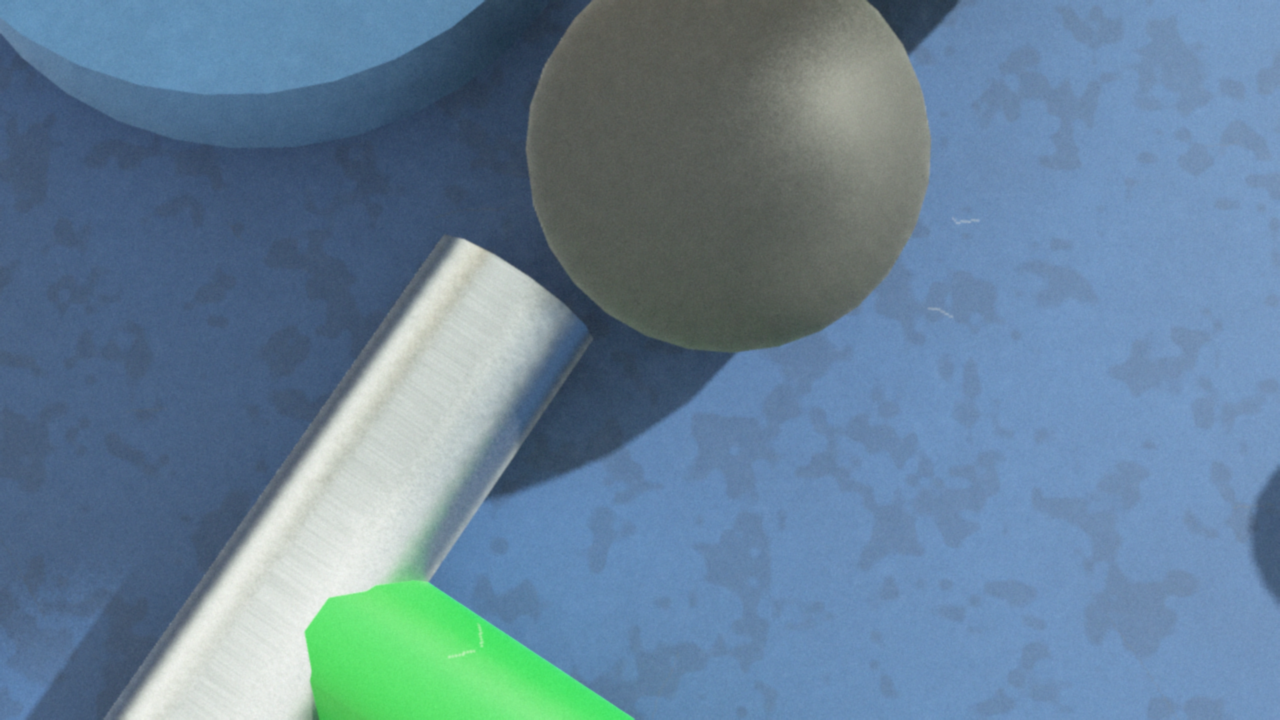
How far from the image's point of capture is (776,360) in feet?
1.026

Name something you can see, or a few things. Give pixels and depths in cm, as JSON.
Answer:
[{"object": "ball", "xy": [728, 164], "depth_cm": 26.2}]

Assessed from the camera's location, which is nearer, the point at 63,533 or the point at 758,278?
the point at 758,278

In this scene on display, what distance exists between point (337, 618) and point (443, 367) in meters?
0.037

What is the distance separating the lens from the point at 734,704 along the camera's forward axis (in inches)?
11.86

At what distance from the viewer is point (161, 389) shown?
31.1cm

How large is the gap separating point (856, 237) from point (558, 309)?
4.5cm

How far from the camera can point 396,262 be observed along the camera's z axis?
0.316 m

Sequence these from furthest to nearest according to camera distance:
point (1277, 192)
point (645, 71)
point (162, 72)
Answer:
point (1277, 192), point (162, 72), point (645, 71)

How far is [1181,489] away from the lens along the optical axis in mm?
309

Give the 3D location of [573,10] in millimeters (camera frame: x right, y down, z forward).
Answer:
(-11, -55, 325)

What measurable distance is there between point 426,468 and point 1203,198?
12.9 cm

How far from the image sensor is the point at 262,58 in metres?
0.297

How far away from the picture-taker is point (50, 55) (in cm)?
30.1

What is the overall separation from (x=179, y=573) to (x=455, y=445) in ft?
0.168

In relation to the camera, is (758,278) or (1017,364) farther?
(1017,364)

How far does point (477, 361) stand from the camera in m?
0.286

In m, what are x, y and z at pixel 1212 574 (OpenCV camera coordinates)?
(0.085, 0.032, 0.306)
